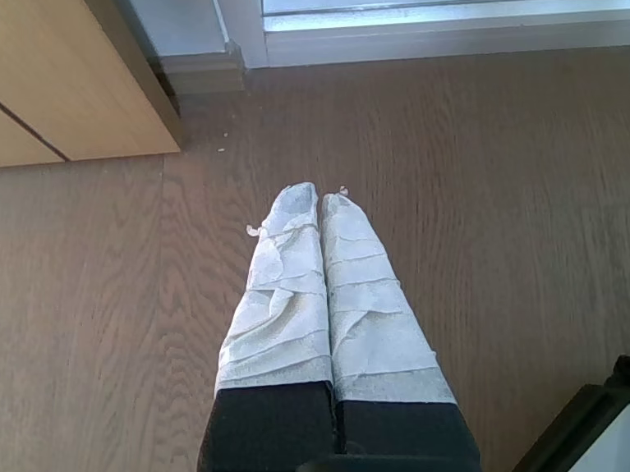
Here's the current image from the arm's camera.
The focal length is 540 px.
The point at [72, 333] lies at a distance from the door track near [475, 2] of about 68 cm.
Relative to the camera, the door track near [475, 2] sits at a depth of 72 cm.
The point at [559, 313] and the point at [512, 105] are 28 cm apart.
Relative to the camera, the point at [72, 333] sits at a depth of 68 cm.
From the viewpoint of this photo, the point at [80, 242] is 71 cm away.
